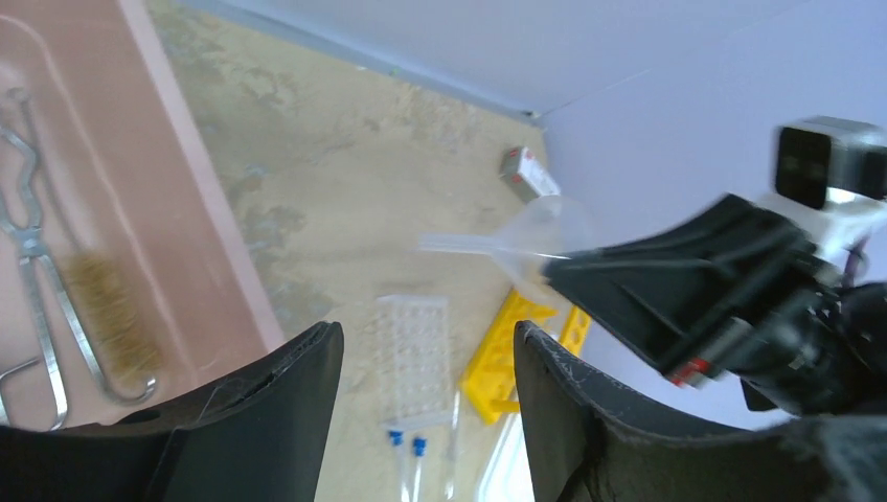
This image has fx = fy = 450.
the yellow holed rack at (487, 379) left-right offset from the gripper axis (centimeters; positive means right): 5.5
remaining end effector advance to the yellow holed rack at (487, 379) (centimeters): 18.3
